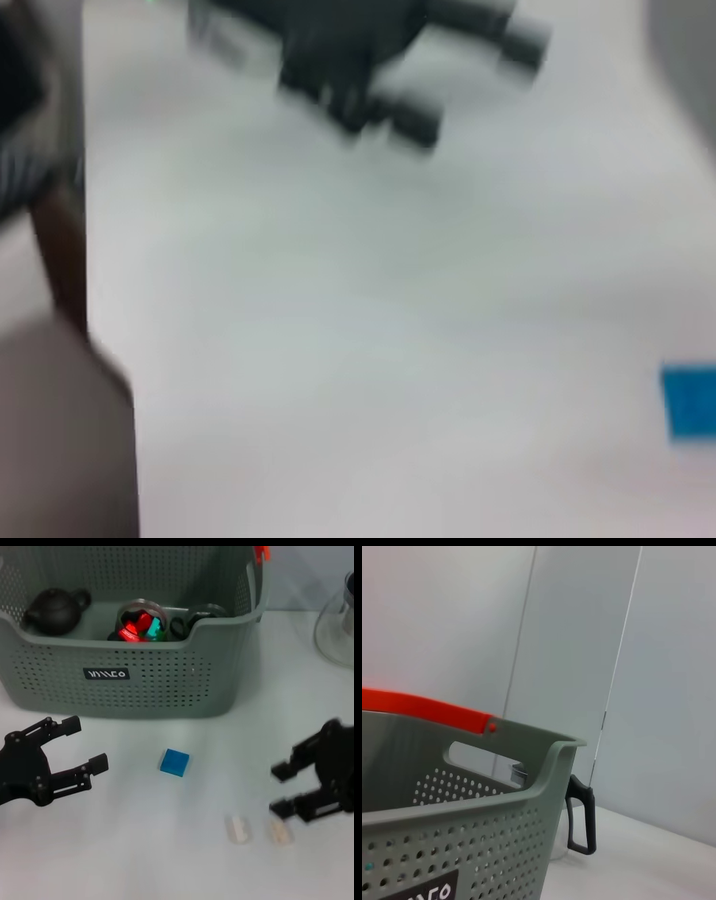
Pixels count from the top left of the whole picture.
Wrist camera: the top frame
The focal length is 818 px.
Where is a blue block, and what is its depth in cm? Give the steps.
Location: (702, 403)
Edges: (704, 364), (706, 441)
Size in pixels = sqrt((706 - 704)^2 + (441 - 364)^2) = 77 px
Physical size: about 3.4 cm
Distance = focal length * physical size / size in pixels = 818 * 3.4 / 77 = 36.1 cm
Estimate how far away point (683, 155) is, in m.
0.44
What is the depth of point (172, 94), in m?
0.57
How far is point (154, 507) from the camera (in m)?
0.37
